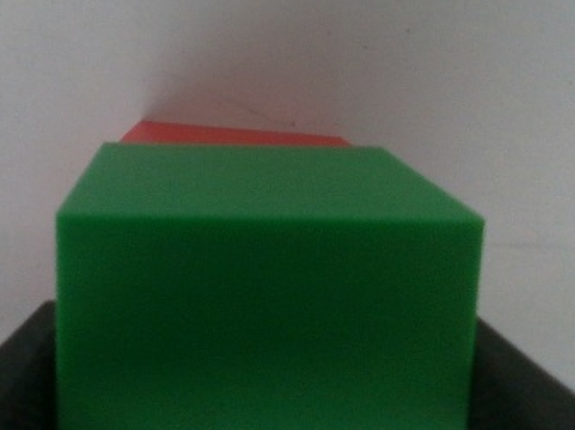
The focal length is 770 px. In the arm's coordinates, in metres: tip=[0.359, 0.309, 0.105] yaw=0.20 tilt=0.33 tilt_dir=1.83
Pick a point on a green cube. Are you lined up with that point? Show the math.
Green cube: at (268, 309)
Going straight down, the gripper lands at: (242, 367)
Gap right in the picture ≈ 0.003 m
Gap up in the picture ≈ 0.014 m
Picture right, in the arm's axes = (cos(yaw), sin(yaw)) = (cos(0.20), sin(0.20)) = (0.980, 0.199)
Picture up, in the arm's axes = (-sin(yaw), cos(yaw)) = (-0.199, 0.980)
Move = gap right * picture right + gap up * picture up = 0.003 * (0.980, 0.199) + 0.014 * (-0.199, 0.980) = (0.000, 0.014) m
New position = tip + move = (0.359, 0.309) + (0.000, 0.014) = (0.359, 0.323) m
Distance to move = sqrt(0.000^2 + 0.014^2) = 0.014 m
Lined up (within 0.02 m)? 0.014 < 0.02, so yes
